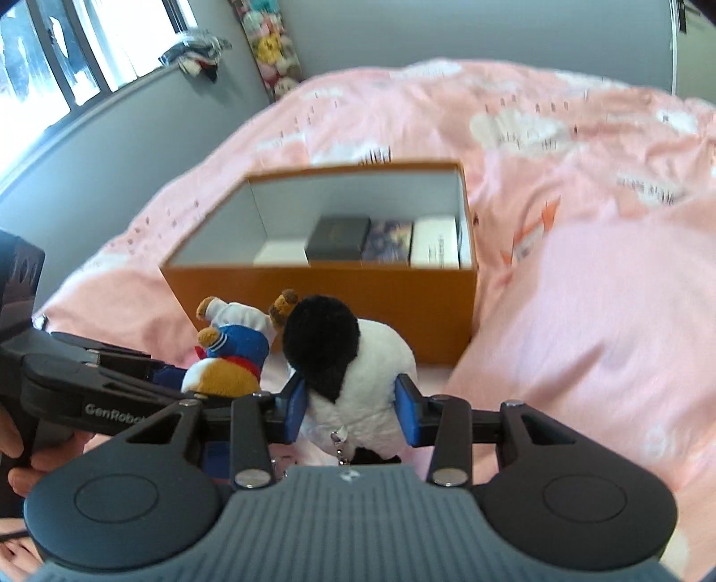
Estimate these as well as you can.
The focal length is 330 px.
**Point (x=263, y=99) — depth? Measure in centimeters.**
189.8

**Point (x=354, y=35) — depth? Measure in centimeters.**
154.8

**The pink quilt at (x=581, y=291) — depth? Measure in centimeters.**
17.8

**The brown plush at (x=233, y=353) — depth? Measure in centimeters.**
21.3

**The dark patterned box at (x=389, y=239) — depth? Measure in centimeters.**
42.0

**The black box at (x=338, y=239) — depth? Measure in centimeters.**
42.0

